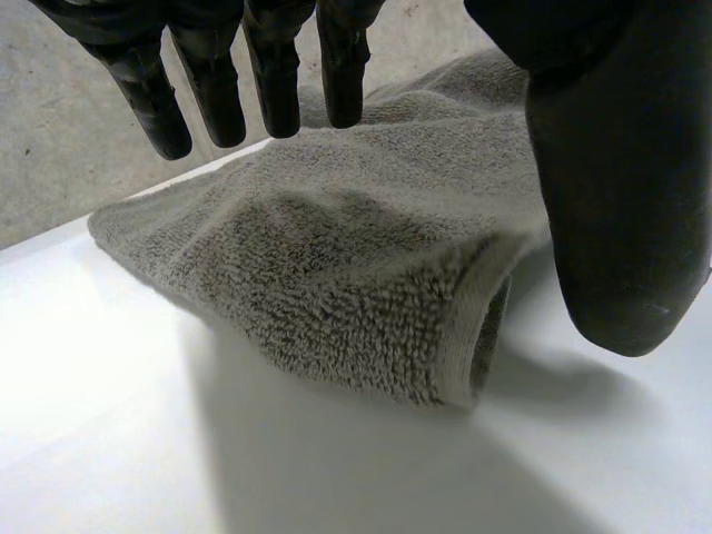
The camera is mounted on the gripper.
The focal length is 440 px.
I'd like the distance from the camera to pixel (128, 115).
Close to 23.7 in.

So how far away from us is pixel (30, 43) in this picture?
Around 21.0 in.

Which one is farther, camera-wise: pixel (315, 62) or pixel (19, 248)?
That would be pixel (315, 62).

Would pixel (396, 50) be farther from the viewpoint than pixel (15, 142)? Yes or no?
Yes

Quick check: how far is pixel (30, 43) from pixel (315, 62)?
That's roughly 14.9 in.

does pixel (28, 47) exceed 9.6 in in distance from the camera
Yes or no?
Yes

